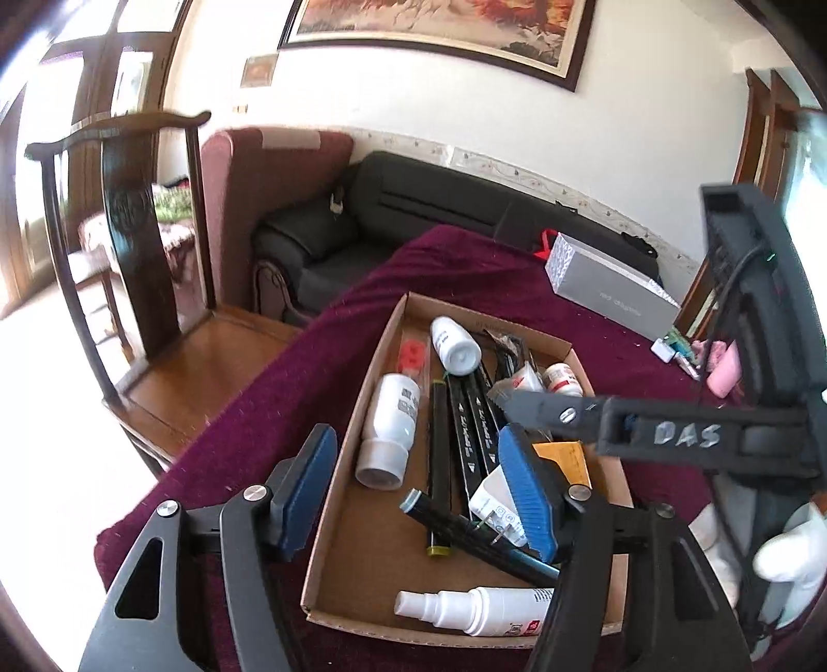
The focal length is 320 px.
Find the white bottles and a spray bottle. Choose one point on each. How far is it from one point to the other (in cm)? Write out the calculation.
White bottles: pixel (393, 414), depth ≈ 19.3 cm
Spray bottle: pixel (476, 610), depth ≈ 11.0 cm
Gap across the image ≈ 9.4 cm
Depth gap = 19.3 - 11.0 = 8.3 cm
Straight-line distance = sqrt(gap across the image^2 + depth gap^2) = sqrt(9.4^2 + 8.3^2) = 12.5 cm
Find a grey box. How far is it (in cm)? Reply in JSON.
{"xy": [610, 290], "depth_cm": 51.6}
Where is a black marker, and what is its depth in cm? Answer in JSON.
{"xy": [481, 533], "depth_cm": 14.3}
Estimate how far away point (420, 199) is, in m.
1.455
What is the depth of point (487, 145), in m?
1.442
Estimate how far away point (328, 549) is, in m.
0.141
